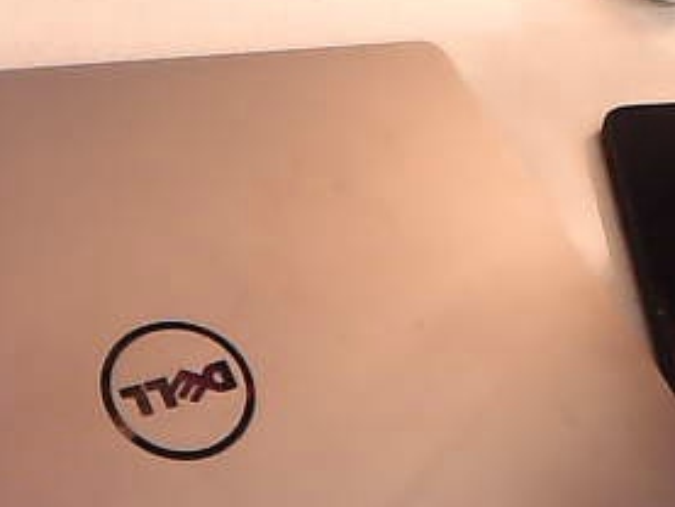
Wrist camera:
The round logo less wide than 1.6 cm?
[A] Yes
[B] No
[B] No
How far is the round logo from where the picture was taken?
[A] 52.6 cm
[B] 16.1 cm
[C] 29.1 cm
[C] 29.1 cm
